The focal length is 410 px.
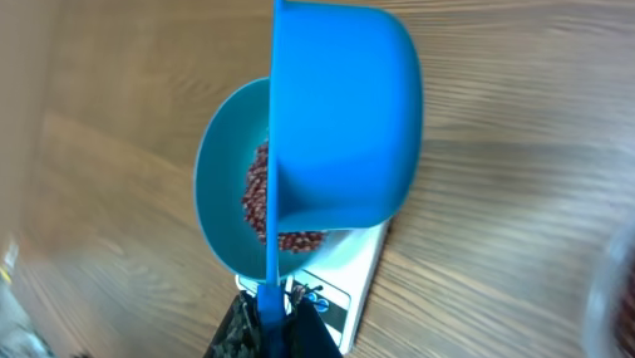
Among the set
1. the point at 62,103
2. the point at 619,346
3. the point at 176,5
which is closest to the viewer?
the point at 619,346

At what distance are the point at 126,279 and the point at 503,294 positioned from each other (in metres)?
0.525

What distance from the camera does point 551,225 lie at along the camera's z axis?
30.5 centimetres

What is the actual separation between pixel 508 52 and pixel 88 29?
0.775 metres

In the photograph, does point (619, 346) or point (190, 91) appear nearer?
point (619, 346)

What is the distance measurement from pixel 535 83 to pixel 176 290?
47.1 cm

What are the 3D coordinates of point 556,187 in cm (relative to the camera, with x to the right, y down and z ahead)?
(17.1, 0.6, 30.6)

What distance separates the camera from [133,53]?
0.656 meters

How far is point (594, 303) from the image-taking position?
0.766 feet

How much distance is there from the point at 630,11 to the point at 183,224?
49.8 centimetres

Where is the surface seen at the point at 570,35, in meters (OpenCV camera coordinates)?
(0.184, -0.105, 0.308)

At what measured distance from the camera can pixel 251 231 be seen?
38.5 cm

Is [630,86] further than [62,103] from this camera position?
No

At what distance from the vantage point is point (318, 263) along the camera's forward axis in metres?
0.387

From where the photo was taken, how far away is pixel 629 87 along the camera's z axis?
28.7cm

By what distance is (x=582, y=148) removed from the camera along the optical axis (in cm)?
29.9

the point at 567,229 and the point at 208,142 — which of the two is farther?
the point at 208,142

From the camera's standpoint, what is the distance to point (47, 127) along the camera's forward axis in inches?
32.96

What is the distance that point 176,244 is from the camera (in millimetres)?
545

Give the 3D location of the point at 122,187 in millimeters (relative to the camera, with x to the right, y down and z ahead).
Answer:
(-318, 14, 639)

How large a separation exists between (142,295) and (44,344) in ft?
1.149

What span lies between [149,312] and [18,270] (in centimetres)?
52.1

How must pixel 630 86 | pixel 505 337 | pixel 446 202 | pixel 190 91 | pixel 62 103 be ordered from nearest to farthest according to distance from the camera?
pixel 630 86 < pixel 505 337 < pixel 446 202 < pixel 190 91 < pixel 62 103
